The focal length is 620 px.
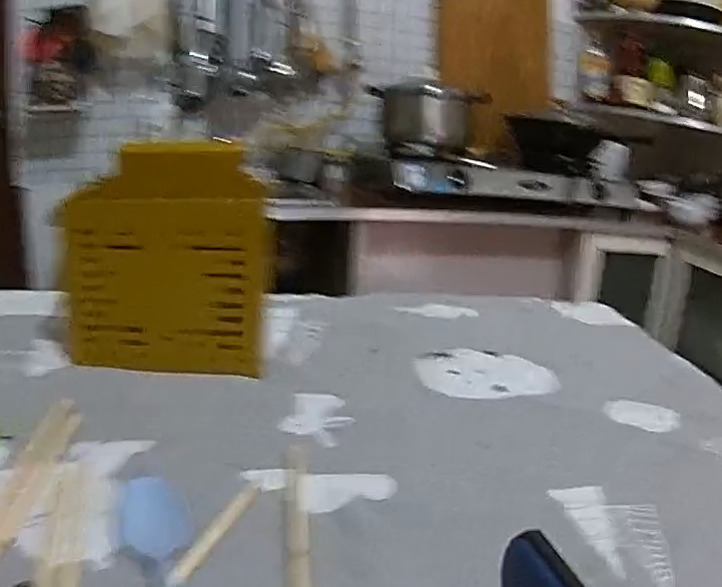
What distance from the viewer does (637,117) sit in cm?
183.9

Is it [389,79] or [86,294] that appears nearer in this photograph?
[86,294]

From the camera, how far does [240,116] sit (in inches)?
64.15

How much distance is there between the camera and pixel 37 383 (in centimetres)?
39.8

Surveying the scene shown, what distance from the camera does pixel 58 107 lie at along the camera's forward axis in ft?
4.37

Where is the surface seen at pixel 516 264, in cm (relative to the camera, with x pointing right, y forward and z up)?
(37.9, 147.2, 7.3)

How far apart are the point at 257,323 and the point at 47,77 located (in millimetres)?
1257

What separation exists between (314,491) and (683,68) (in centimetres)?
213.1

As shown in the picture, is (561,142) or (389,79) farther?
(389,79)

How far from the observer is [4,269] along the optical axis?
1.57 m

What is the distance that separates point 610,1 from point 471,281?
1.18 metres

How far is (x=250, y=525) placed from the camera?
11.02 inches

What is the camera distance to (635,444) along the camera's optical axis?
38.9 cm

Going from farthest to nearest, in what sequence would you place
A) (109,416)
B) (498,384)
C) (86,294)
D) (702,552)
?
(498,384)
(86,294)
(109,416)
(702,552)

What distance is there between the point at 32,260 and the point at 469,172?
1.22 m

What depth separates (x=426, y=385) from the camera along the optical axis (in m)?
0.45

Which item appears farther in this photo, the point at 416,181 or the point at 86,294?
the point at 416,181

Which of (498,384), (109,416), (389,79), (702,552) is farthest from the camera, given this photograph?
(389,79)

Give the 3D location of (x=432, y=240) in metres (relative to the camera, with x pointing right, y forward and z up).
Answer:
(0.160, 1.369, 0.117)

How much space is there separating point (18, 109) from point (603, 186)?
5.178 ft

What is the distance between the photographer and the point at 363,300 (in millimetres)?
617

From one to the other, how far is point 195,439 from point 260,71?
141.8 cm

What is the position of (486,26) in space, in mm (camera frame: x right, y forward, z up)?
(421, 1799, 838)
